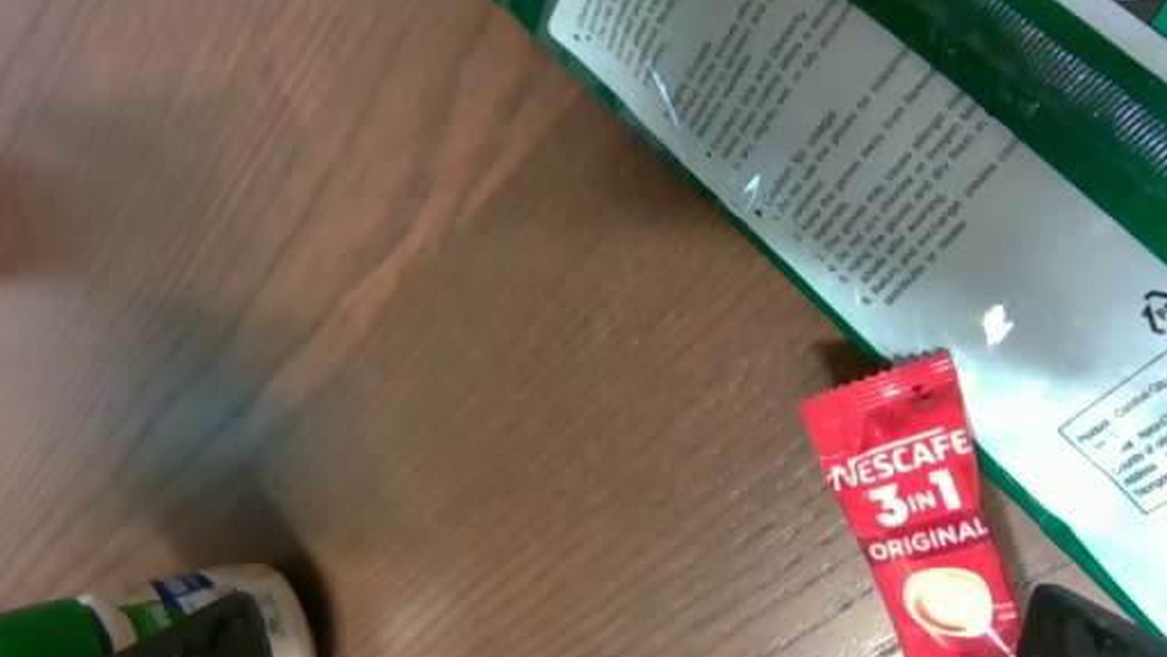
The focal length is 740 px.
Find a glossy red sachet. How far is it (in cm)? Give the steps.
Location: (926, 548)
Opposite edges: (884, 605), (1005, 573)
Apparent size = √((1005 − 884)² + (605 − 573)²) = 125 px
Actual size ≈ 2.7 cm
Depth = focal length × actual size ÷ apparent size = 740 × 2.7 ÷ 125 = 16.0 cm
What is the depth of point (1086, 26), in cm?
12.5
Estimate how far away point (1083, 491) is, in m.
0.148
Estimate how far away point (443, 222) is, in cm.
22.7
